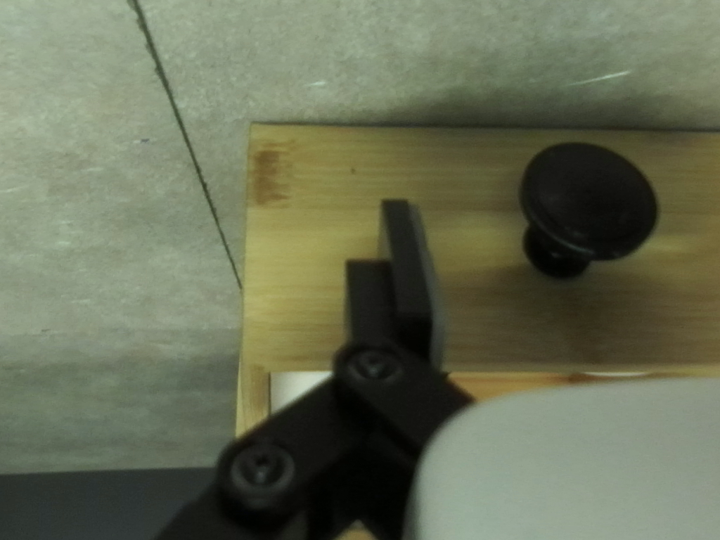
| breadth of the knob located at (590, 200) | 0.029 m |
